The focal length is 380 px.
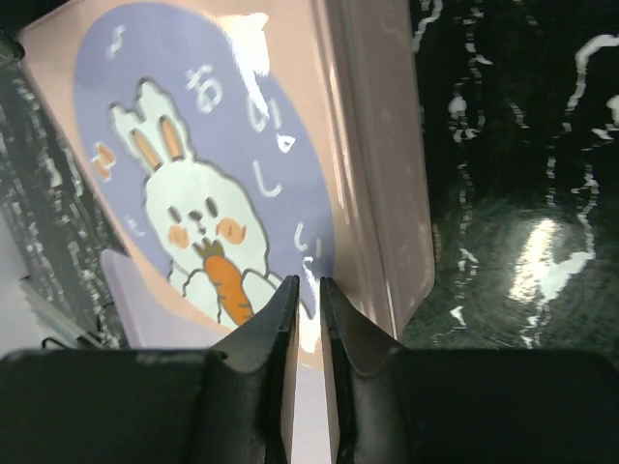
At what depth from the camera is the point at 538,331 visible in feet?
0.584

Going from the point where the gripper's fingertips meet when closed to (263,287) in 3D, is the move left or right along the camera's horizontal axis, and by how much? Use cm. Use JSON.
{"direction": "left", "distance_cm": 2.1}

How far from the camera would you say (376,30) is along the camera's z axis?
12.8 cm

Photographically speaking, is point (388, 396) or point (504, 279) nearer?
point (388, 396)

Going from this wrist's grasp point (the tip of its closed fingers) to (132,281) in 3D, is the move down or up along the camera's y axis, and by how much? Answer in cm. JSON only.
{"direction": "down", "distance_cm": 3.0}

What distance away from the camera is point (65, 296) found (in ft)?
1.913

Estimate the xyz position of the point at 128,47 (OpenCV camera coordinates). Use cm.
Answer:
(-7.7, -7.9, 15.7)

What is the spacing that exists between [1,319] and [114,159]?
72.8 centimetres

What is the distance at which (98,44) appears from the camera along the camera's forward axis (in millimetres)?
167

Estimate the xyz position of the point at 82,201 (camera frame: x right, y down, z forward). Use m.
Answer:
(-0.250, -0.038, 0.408)

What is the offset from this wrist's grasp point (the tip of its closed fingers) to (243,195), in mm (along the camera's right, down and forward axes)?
(-27, -36, 5)

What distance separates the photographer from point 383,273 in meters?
0.144

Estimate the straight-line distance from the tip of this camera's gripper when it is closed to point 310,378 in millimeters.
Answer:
171

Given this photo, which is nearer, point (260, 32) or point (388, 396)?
point (388, 396)

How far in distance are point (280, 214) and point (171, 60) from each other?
7.3 centimetres

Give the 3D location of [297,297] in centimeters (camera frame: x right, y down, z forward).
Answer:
(-0.6, 2.2, 13.4)

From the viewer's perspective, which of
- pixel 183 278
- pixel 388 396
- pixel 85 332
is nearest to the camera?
pixel 388 396

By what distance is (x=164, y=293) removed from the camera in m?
0.246

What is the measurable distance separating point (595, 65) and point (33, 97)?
45.8cm

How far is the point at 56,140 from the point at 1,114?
123 mm

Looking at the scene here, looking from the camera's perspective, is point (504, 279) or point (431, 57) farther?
point (504, 279)

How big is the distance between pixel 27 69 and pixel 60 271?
0.423m

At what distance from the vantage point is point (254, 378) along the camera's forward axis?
0.173 feet

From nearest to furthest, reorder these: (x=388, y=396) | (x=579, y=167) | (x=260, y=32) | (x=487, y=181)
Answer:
(x=388, y=396) → (x=260, y=32) → (x=579, y=167) → (x=487, y=181)

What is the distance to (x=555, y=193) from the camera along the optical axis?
0.495 feet

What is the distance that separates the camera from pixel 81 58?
0.179 m

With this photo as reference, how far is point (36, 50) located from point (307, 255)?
0.183 meters
